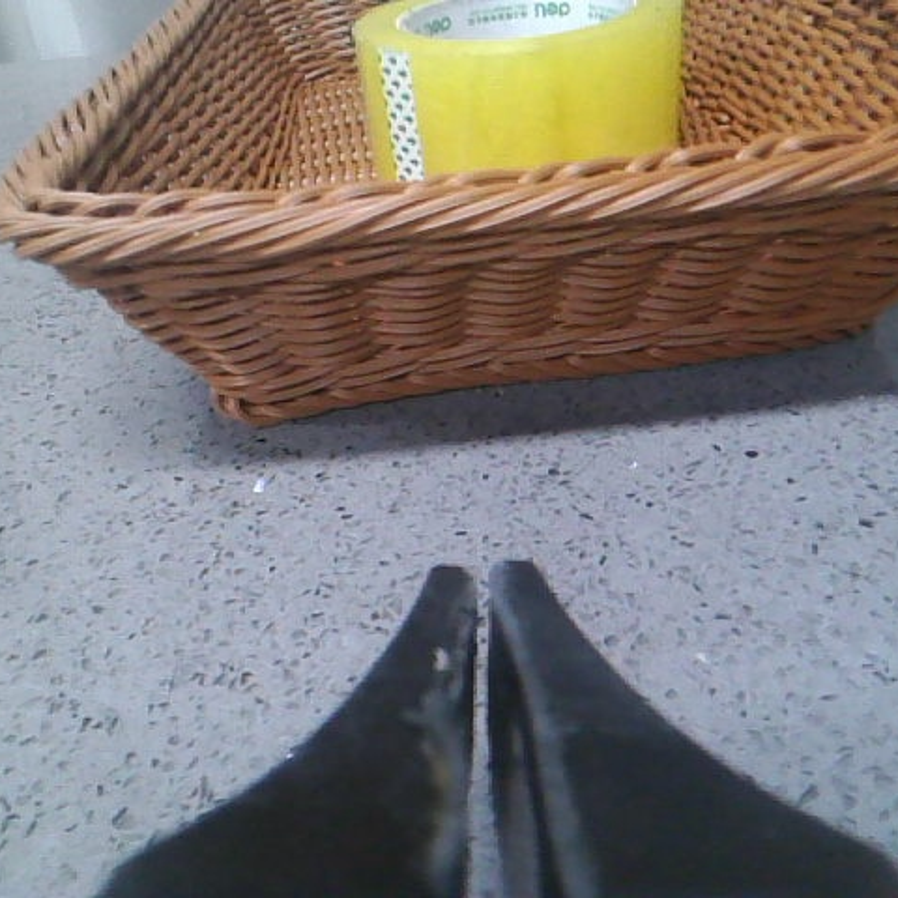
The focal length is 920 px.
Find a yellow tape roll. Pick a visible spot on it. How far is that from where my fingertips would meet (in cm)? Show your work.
Where the fingertips would meet: at (471, 673), depth ≈ 11.6 cm
Yellow tape roll: at (476, 83), depth ≈ 27.3 cm
Ahead = object depth - fingertip depth = 27.3 - 11.6 = 15.7 cm
Right of the fingertips ≈ 0.1 cm
Down from the fingertips ≈ -13.0 cm
Total distance = sqrt(ahead^2 + right^2 + down^2) = sqrt(15.7^2 + 0.1^2 + (-13.0)^2) = 20.4 cm
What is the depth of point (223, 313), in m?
0.196
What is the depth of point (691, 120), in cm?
36.2
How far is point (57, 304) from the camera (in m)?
0.303
